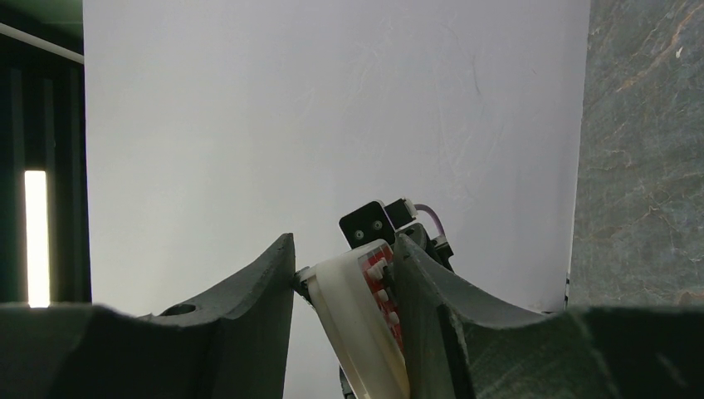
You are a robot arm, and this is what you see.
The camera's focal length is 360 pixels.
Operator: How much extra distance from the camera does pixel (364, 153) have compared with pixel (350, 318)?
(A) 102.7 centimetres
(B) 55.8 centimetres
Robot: B
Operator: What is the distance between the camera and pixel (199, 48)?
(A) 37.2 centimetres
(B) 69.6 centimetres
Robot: B
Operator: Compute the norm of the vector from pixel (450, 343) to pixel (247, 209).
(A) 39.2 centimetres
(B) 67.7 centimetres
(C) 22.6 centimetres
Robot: B
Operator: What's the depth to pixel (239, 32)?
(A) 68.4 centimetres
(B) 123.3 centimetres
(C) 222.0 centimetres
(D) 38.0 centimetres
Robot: A
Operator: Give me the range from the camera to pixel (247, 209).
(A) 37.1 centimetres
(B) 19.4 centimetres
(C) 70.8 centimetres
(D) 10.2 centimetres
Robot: C
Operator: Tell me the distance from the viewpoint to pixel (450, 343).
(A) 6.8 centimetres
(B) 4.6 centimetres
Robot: A
